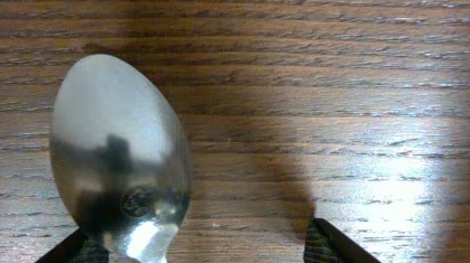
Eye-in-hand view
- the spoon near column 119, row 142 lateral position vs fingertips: 1.7cm left
